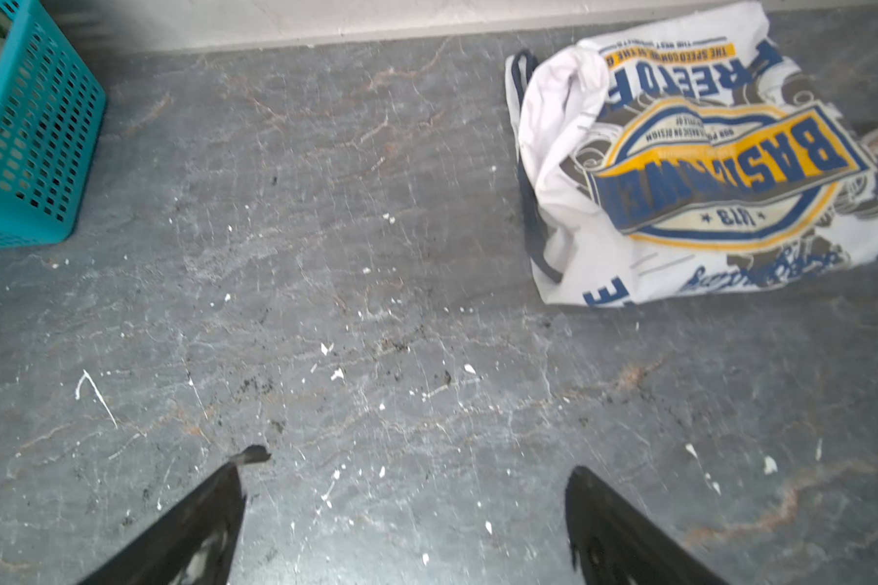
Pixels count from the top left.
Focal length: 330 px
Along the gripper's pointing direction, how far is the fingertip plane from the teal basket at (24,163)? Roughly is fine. 26cm
